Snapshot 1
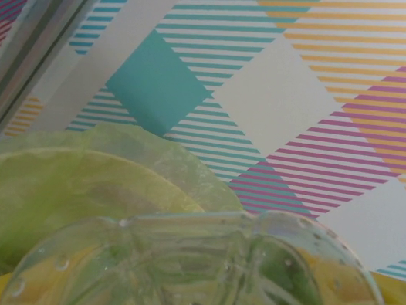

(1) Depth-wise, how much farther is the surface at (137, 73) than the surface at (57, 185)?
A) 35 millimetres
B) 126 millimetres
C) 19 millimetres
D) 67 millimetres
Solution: B) 126 millimetres
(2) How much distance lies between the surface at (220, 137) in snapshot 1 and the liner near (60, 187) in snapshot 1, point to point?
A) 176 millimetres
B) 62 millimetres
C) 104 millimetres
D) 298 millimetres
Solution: A) 176 millimetres
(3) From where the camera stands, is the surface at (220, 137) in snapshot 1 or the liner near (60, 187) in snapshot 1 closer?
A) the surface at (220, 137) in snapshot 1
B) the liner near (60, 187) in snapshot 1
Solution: B) the liner near (60, 187) in snapshot 1
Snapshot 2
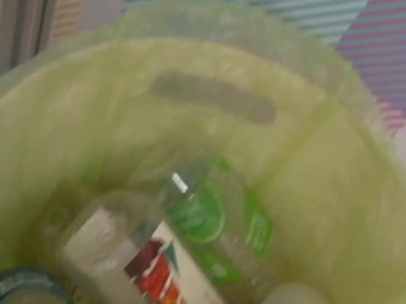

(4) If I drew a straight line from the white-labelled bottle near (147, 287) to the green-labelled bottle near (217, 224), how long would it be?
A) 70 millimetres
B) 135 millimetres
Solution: A) 70 millimetres
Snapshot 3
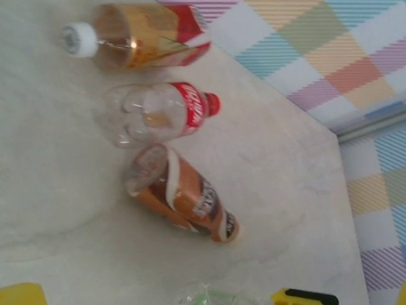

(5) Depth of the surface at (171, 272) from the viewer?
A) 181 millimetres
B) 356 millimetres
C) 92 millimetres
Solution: B) 356 millimetres
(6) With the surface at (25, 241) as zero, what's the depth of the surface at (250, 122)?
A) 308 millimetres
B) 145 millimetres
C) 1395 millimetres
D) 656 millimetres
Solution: A) 308 millimetres
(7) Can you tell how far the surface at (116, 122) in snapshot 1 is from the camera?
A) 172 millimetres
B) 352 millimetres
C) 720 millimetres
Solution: B) 352 millimetres
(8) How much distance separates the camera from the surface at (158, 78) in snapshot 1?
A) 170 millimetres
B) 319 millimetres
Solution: B) 319 millimetres
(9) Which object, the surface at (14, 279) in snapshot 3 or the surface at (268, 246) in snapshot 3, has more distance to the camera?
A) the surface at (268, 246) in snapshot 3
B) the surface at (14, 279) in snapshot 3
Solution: A) the surface at (268, 246) in snapshot 3
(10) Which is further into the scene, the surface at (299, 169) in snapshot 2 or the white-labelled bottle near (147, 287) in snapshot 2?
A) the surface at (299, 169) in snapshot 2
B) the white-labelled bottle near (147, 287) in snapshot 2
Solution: A) the surface at (299, 169) in snapshot 2
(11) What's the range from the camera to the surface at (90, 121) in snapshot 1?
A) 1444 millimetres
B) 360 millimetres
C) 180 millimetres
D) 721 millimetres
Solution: B) 360 millimetres
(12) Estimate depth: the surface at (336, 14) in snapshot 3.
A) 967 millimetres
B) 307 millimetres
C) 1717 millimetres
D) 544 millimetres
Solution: D) 544 millimetres
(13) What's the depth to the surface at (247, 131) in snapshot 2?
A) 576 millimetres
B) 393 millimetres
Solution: B) 393 millimetres
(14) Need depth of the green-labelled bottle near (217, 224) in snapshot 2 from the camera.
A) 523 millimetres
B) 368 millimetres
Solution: B) 368 millimetres
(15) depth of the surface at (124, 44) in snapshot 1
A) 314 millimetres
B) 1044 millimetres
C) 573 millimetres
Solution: A) 314 millimetres
